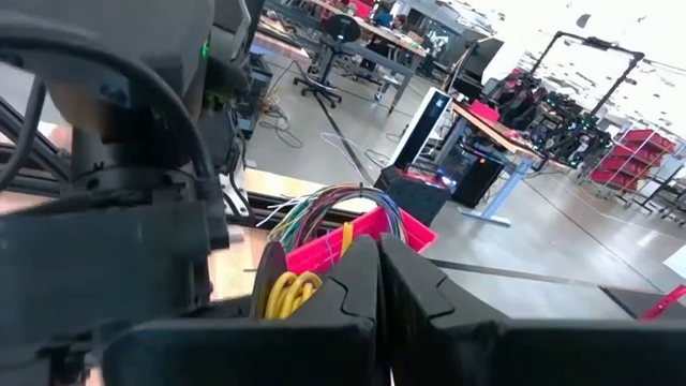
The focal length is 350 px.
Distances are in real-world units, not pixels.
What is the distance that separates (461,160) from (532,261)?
3.732ft

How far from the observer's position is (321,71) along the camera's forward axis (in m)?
4.614

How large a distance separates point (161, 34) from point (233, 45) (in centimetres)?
11.7

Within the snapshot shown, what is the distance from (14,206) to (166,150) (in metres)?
0.415

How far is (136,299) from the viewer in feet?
0.396

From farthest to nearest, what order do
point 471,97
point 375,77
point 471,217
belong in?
1. point 375,77
2. point 471,97
3. point 471,217

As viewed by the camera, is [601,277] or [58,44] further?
[601,277]

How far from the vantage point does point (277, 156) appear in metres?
2.770

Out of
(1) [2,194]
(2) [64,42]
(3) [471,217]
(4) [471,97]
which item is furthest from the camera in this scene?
(4) [471,97]

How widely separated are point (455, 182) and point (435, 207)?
886 mm

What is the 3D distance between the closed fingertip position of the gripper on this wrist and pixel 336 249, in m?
0.388

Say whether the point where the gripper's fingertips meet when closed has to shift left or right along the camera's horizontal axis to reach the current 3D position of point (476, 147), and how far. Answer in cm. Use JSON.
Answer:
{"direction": "right", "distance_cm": 134.5}

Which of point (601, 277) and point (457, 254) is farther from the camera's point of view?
point (601, 277)

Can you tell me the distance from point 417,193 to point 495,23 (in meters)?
3.516

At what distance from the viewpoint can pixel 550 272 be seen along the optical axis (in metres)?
2.943

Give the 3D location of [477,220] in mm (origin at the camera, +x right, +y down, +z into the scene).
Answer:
(1306, 278, 3298)

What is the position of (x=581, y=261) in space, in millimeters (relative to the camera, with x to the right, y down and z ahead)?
(2428, 705, 3450)

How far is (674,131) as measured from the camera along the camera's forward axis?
14.216 ft

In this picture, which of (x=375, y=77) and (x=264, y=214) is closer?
(x=264, y=214)

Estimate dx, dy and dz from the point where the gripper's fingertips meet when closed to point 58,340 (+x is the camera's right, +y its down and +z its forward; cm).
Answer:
(-10.6, 3.2, 0.6)

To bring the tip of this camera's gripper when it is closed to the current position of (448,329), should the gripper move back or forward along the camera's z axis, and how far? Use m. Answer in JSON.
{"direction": "back", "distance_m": 0.056}

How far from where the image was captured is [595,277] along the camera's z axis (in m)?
3.264

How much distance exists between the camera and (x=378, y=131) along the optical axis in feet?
14.397

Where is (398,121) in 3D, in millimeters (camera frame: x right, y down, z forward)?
(832, -1016, 5040)

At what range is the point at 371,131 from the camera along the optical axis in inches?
168.02

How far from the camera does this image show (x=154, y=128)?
148mm

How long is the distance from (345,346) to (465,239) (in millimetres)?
3026
